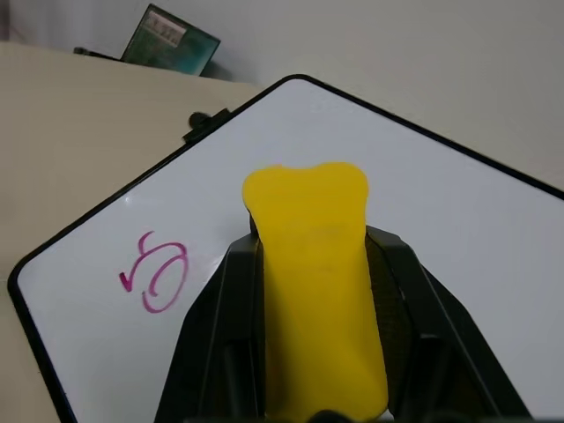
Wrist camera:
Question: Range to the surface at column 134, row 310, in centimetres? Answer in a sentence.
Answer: Along the camera's viewing axis, the surface at column 134, row 310 is 14.5 centimetres out.

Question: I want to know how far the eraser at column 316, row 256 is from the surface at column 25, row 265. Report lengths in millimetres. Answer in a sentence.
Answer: The eraser at column 316, row 256 and the surface at column 25, row 265 are 153 millimetres apart.

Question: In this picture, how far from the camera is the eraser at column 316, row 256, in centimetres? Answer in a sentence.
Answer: Looking through the camera, the eraser at column 316, row 256 is about 8.9 centimetres away.

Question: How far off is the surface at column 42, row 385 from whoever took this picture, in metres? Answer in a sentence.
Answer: The z-distance from the camera to the surface at column 42, row 385 is 0.133 metres.

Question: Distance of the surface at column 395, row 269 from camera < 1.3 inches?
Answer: no

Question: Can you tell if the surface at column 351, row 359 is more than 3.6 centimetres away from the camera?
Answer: yes

